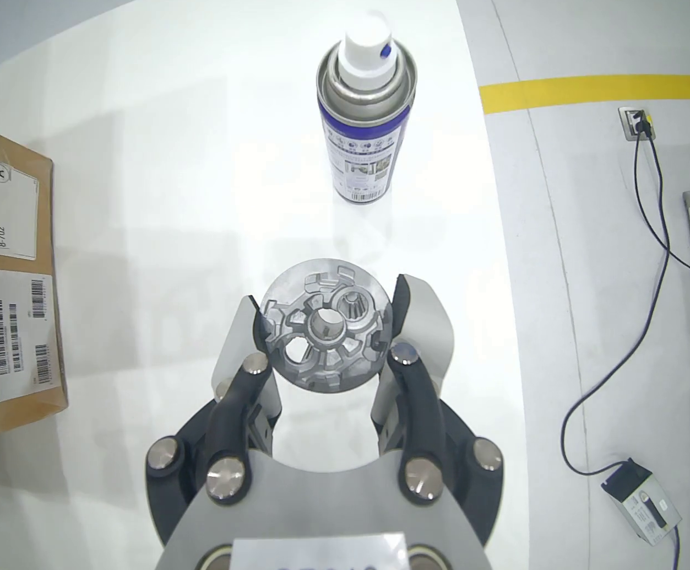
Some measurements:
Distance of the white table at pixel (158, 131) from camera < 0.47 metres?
Yes.
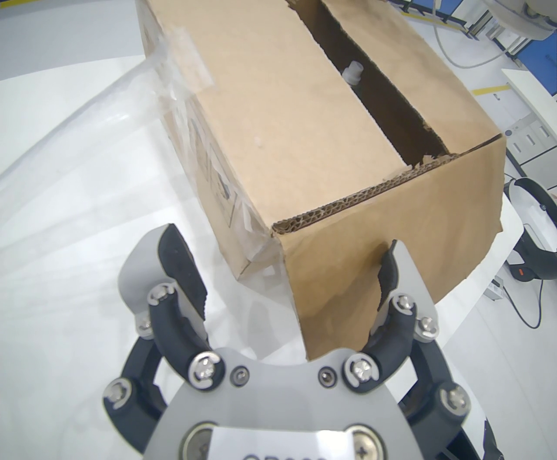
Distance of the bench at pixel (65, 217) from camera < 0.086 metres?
No.
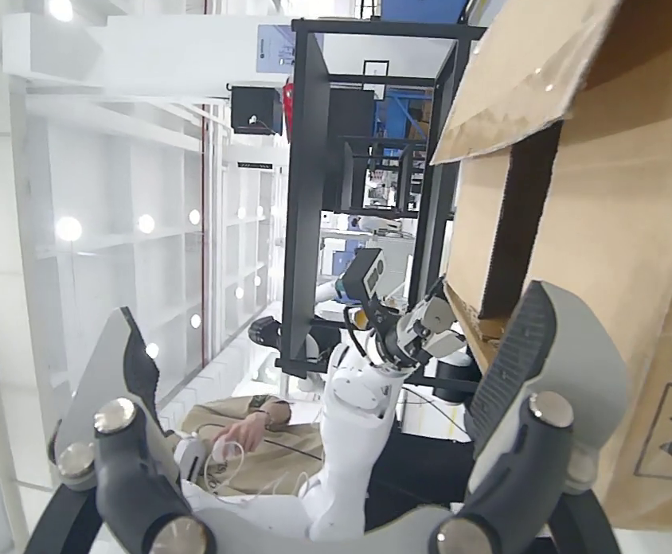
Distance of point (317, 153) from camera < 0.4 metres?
No.
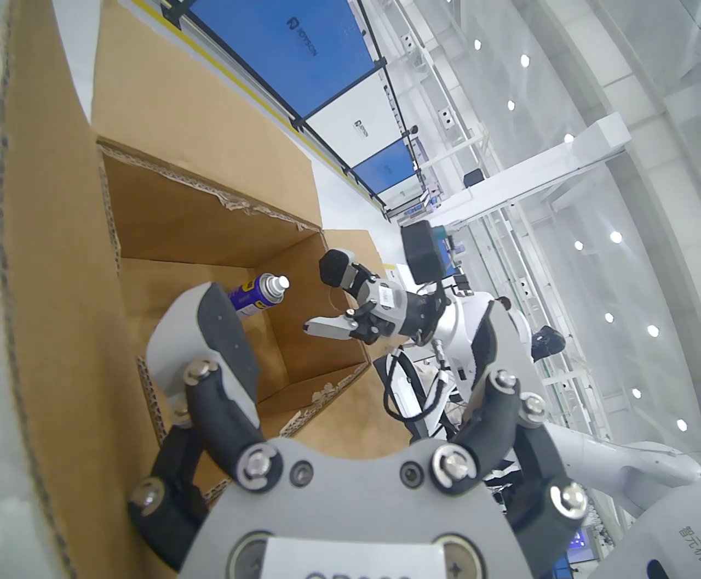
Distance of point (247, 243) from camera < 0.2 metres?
No.
